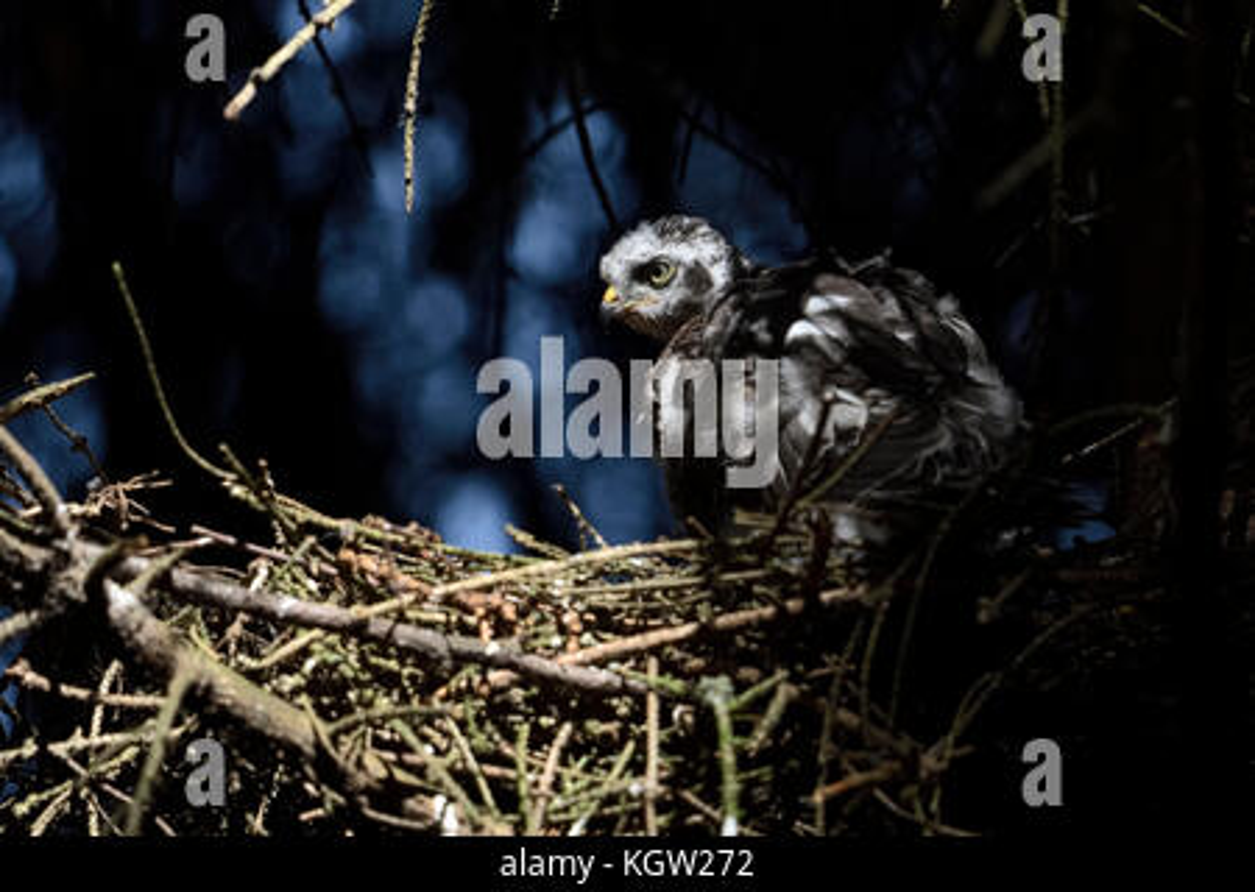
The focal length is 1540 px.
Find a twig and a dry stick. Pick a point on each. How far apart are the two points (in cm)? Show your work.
Twig: at (651, 751), depth: about 70.9 cm
Dry stick: at (383, 631), depth: about 71.7 cm
Difference in the image plane: about 13.6 cm
Depth difference = 71.7 - 70.9 = 0.8 cm
Total distance = sqrt(difference in the image plane^2 + depth difference^2) = sqrt(13.6^2 + 0.8^2) = 13.6 cm
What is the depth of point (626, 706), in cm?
75.6
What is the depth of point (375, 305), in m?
1.059
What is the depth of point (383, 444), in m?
1.066
